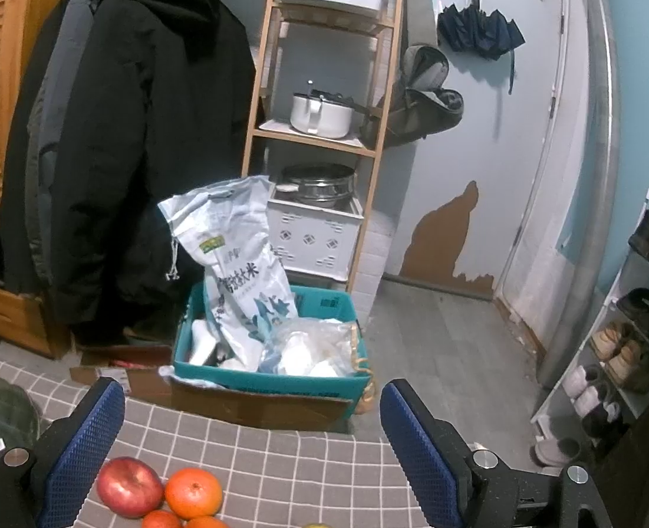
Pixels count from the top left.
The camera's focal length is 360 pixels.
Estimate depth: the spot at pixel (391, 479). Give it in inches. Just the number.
17

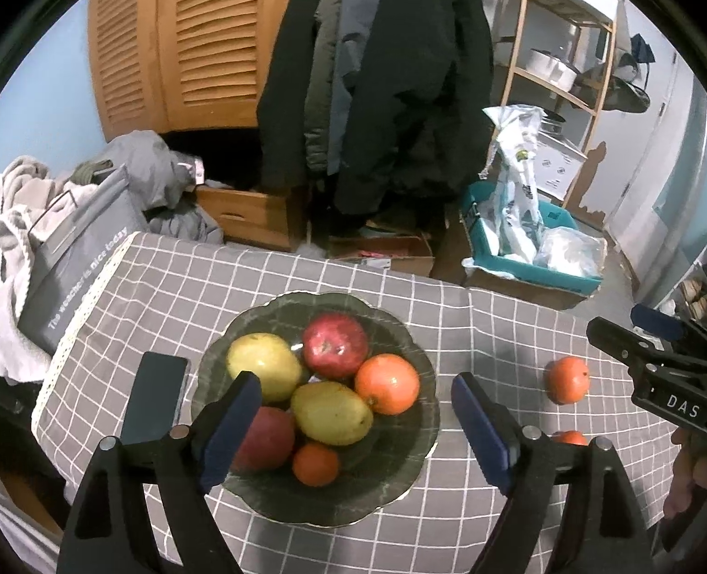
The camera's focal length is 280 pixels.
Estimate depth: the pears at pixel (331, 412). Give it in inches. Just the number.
9

